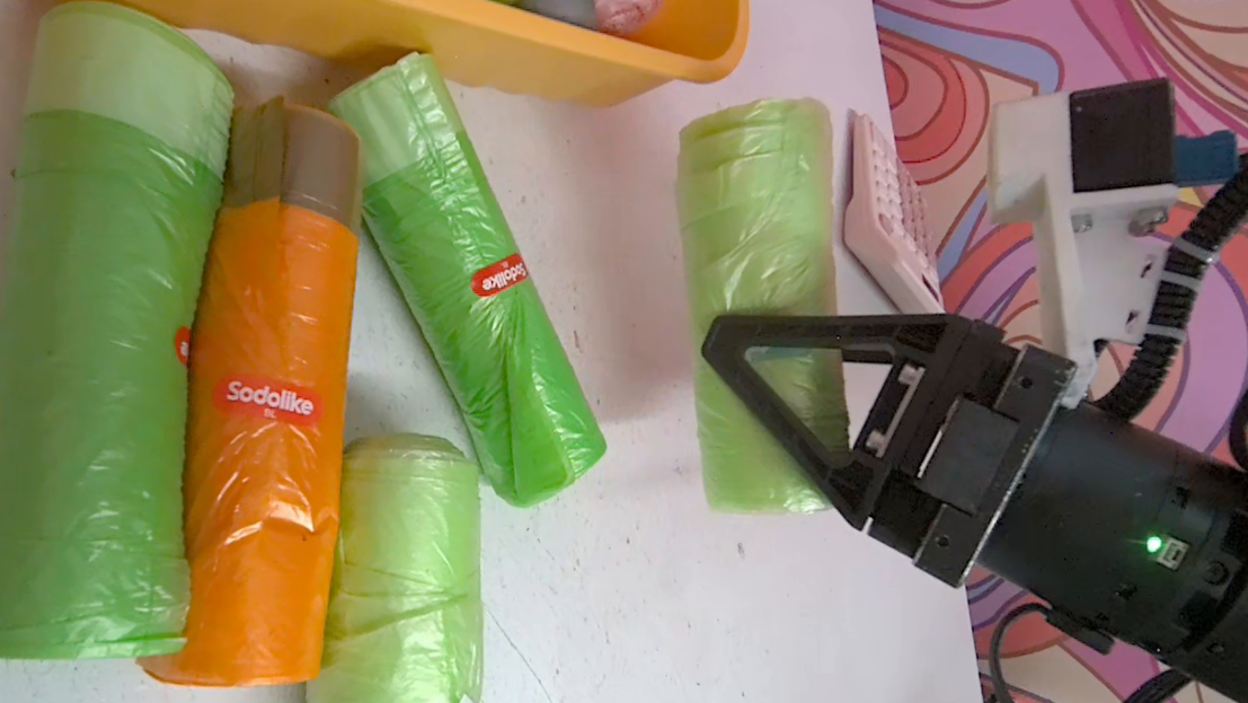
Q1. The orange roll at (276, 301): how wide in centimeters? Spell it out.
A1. four centimetres

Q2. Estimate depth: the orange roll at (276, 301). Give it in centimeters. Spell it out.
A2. twenty centimetres

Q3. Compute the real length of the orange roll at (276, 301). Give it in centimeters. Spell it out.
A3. fourteen centimetres

